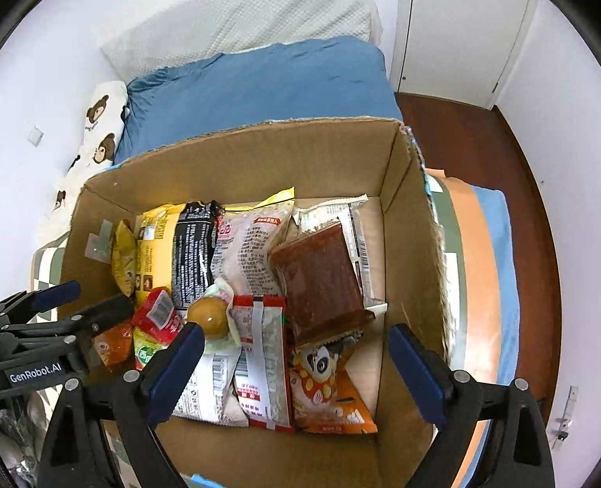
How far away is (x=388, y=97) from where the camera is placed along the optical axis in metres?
0.770

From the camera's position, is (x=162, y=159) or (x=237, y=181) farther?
(x=237, y=181)

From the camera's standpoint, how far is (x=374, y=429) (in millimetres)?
146

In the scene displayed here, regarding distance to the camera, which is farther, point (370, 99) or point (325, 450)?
point (370, 99)

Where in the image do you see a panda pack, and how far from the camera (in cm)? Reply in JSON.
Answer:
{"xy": [325, 376], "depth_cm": 16.1}

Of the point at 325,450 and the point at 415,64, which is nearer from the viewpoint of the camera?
the point at 325,450

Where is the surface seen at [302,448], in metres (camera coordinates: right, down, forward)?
(0.002, 0.175, 0.153)

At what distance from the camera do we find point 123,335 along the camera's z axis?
19.8 centimetres

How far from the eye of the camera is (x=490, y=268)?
191 mm

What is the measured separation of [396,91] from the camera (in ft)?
4.551

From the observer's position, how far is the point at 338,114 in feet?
2.481

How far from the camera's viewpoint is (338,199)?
0.232m

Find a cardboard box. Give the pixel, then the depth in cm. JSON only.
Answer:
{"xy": [258, 157], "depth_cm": 18.5}

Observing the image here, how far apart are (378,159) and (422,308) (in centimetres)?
11.9

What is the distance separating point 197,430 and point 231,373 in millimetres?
73

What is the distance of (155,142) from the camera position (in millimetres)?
838

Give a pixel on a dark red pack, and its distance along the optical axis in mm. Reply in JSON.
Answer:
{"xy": [321, 278], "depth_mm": 183}

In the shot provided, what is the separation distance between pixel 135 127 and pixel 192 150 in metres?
1.153

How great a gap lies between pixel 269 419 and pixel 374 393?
104mm

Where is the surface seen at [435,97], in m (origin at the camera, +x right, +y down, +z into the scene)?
(1.009, -1.113, 1.355)
